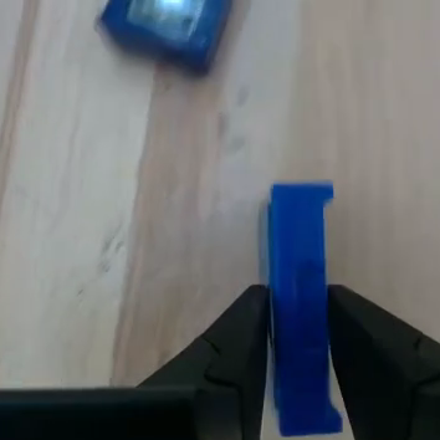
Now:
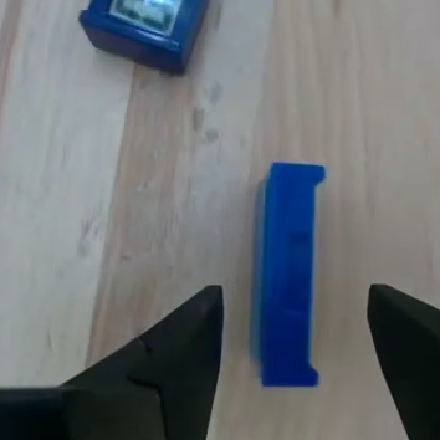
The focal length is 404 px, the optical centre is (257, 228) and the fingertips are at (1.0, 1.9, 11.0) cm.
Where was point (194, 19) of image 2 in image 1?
[216, 23]
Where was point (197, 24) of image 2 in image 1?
[219, 27]
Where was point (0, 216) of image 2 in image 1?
[19, 233]
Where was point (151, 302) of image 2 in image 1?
[175, 323]
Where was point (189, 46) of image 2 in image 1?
[212, 49]
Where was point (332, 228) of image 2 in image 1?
[368, 237]
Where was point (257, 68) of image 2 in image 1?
[285, 70]
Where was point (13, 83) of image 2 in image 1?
[31, 89]
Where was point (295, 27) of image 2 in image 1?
[325, 26]
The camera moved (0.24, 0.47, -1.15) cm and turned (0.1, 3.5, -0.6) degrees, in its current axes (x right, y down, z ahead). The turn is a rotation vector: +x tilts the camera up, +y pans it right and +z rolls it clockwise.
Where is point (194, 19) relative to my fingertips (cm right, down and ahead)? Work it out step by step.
Same point in image 1: (216, 23)
Lens distortion: small
Without the rotation = (216, 23) rotated by (-0.1, -3.5, 0.6) degrees = (193, 22)
Shift in y = 22 - 19 = 3 px, too small to triangulate
Depth: about 14.2 cm
Right of the camera = (x - centre x) * depth / focal length = (194 - 257) * 14.2 / 404 = -2.2 cm
Down from the camera = (y - centre y) * depth / focal length = (19 - 228) * 14.2 / 404 = -7.3 cm
From the fingertips = (right, down, depth) - fingertips = (-2.2, -7.3, 14.2) - (1.0, 1.9, 11.0) = (-3.2, -9.2, 3.2) cm
Would closing now pinch that exact spot? no
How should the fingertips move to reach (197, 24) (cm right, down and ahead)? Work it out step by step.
Same point in image 1: (219, 27)
Lens distortion: small
Without the rotation = (219, 27) rotated by (-0.1, -3.5, 0.6) degrees = (196, 26)
Shift in y = 26 - 24 = 2 px, too small to triangulate
Depth: about 14.5 cm
Right of the camera = (x - centre x) * depth / focal length = (197 - 257) * 14.5 / 404 = -2.2 cm
Down from the camera = (y - centre y) * depth / focal length = (24 - 228) * 14.5 / 404 = -7.3 cm
From the fingertips = (right, down, depth) - fingertips = (-2.2, -7.3, 14.5) - (1.0, 1.9, 11.0) = (-3.2, -9.2, 3.5) cm
Would closing now pinch that exact spot? no
